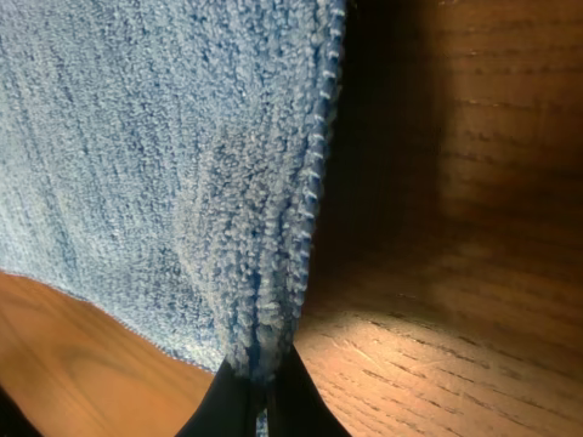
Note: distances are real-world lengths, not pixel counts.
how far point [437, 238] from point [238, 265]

~4.5 cm.

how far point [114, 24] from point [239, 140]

~5.2 cm.

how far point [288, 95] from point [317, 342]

~6.8 cm.

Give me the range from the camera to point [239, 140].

~9.6 cm.

